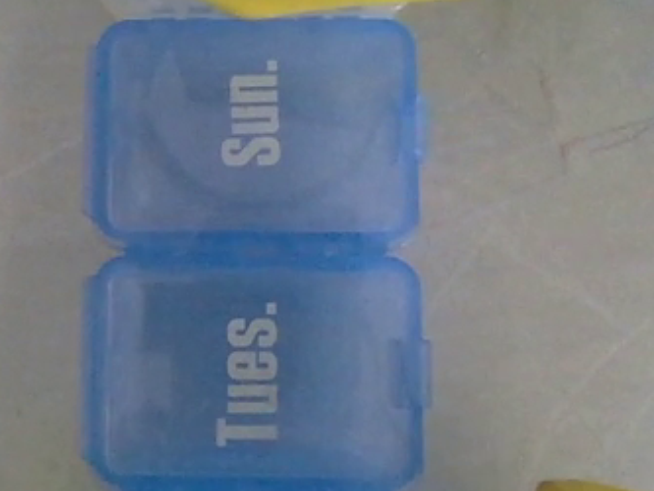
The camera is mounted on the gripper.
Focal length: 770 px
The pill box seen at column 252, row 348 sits 8.9 cm from the camera.
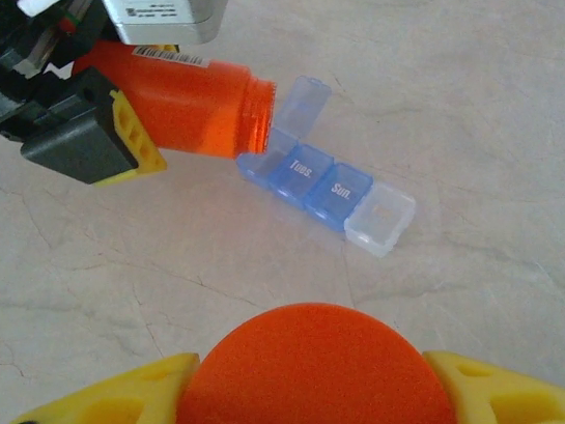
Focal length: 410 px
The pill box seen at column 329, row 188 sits 25.2 cm from the camera.
